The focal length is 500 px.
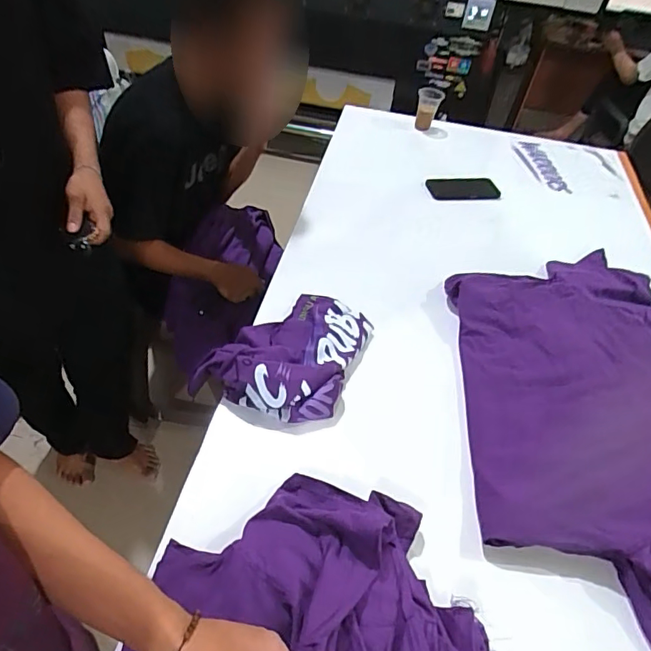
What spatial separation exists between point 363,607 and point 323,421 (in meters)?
0.27

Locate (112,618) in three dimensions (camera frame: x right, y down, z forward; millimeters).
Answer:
(-167, 231, 360)

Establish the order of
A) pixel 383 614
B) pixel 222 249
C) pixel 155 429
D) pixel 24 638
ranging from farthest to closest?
pixel 155 429 → pixel 222 249 → pixel 383 614 → pixel 24 638

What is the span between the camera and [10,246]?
1203 millimetres

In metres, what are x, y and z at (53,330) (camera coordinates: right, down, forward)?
(-0.796, 0.017, 1.386)

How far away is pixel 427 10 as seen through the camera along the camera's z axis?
1.82m

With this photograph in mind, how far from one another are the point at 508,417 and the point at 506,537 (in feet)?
0.61

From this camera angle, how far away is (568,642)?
0.55m

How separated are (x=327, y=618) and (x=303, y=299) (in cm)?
53.7

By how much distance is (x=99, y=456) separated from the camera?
1.46m

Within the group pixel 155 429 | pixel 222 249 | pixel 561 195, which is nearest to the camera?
pixel 561 195

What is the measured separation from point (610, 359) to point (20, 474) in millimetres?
823

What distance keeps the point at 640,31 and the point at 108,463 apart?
2471 mm

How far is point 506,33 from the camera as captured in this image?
209.4 cm

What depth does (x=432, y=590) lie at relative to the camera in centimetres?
55.6

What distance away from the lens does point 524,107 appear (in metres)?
2.52

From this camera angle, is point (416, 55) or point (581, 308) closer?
point (581, 308)

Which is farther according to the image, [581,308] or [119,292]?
[119,292]

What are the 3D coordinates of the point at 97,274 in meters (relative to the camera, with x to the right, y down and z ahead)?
(-0.609, -0.134, 1.286)

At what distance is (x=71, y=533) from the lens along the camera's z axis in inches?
14.93

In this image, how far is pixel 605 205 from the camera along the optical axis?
1221 millimetres

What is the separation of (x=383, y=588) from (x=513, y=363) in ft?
1.40

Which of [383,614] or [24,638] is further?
[383,614]
